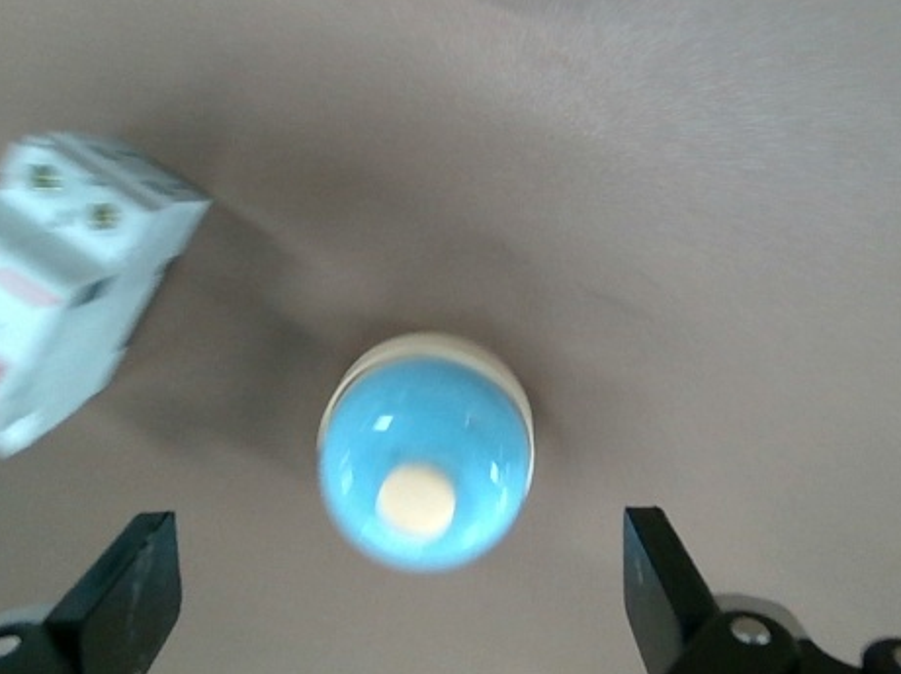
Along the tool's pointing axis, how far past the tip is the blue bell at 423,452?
0.030m.
